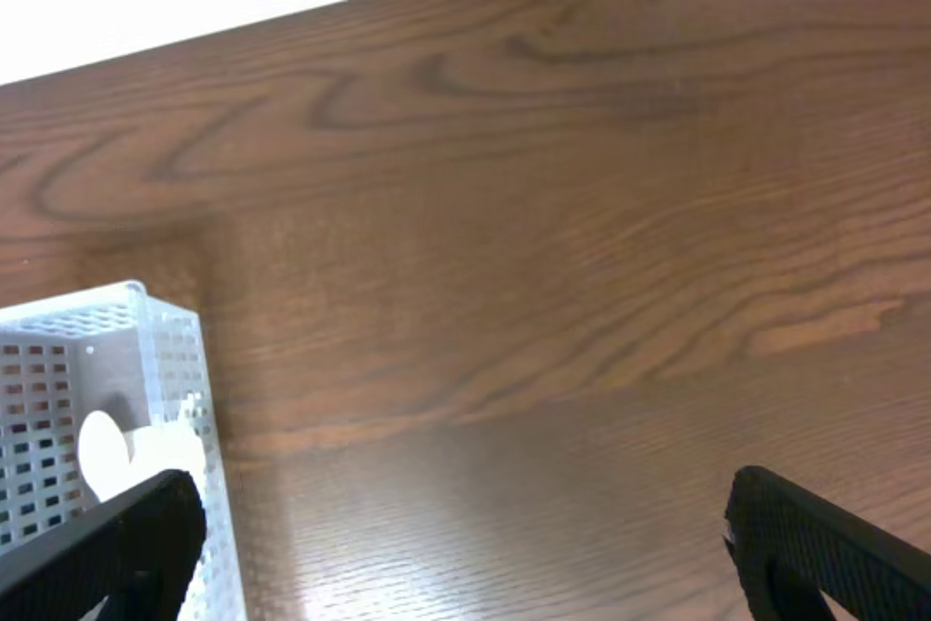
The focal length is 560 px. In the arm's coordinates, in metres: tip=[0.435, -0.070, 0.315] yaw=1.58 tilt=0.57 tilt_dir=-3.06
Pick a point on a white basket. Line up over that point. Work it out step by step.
White basket: at (73, 354)
Spot straight below the gripper: (476, 415)
Gap right in the picture ≈ -0.314 m
Gap up in the picture ≈ 0.044 m
Picture right, in the arm's axes = (cos(yaw), sin(yaw)) = (cos(1.58), sin(1.58)) = (-0.009, 1.000)
Picture up, in the arm's axes = (-sin(yaw), cos(yaw)) = (-1.000, -0.009)
Move = gap right · picture right + gap up · picture up = -0.314 · (-0.009, 1.000) + 0.044 · (-1.000, -0.009) = (-0.041, -0.314) m
Target = tip + move = (0.435, -0.070) + (-0.041, -0.314) = (0.394, -0.384) m
Distance to move = √((-0.041)² + (-0.314)²) = 0.317 m
Lined up to begin with (within 0.02 m)? 0.317 ≥ 0.02, so no
